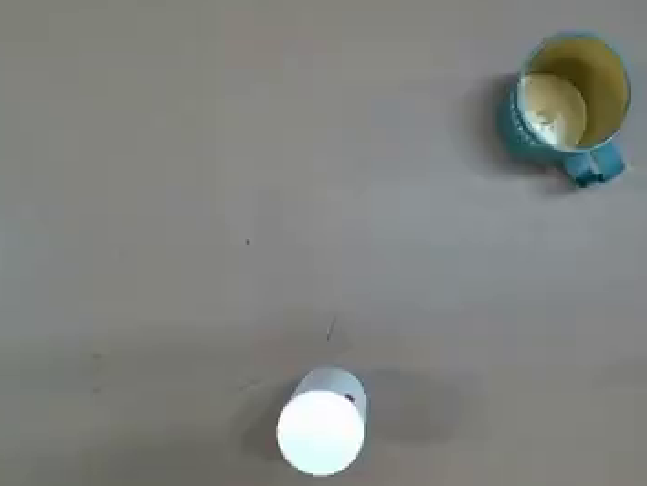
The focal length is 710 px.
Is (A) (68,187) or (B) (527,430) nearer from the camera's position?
(B) (527,430)

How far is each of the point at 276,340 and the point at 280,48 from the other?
23.4 cm

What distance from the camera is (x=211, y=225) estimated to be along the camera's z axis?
586 millimetres

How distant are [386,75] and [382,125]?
3.9cm

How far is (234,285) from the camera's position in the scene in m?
0.584

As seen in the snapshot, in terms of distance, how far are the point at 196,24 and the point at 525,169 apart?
0.286m

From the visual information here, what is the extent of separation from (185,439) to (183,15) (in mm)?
341

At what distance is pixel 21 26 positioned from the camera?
23.73 inches

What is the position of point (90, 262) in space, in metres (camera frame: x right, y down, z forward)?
(-0.186, 0.017, 0.594)

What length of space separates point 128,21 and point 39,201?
161mm

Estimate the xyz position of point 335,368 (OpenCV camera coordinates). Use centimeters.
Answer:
(1.0, 10.2, 57.4)

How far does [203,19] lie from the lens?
1.940 ft

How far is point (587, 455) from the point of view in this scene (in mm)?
555

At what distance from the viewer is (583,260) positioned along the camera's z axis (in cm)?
56.0

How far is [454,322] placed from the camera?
568 mm

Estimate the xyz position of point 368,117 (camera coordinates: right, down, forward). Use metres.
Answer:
(0.037, -0.100, 0.578)

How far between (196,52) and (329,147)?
0.129 meters

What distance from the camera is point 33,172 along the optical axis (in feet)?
1.966

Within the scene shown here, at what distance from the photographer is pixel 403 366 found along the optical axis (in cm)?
57.1

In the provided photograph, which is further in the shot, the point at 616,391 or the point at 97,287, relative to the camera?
the point at 97,287
